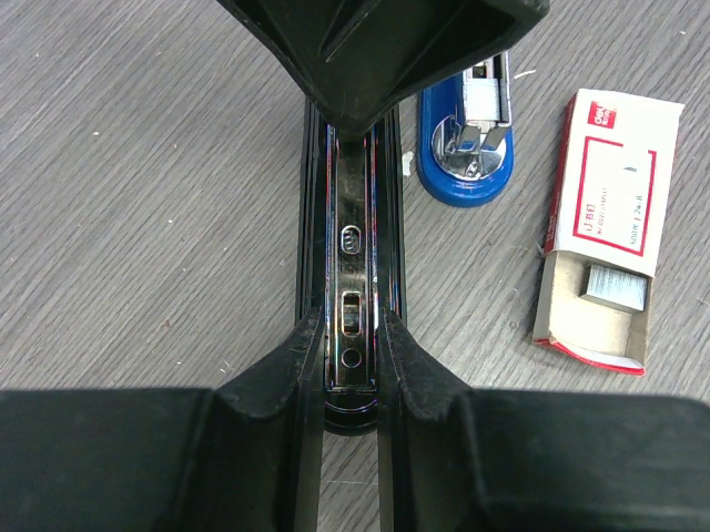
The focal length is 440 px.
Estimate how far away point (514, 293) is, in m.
0.16
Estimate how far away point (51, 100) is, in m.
0.19
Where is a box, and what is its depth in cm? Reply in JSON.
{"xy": [610, 196], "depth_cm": 15.6}
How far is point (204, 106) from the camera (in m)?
0.18
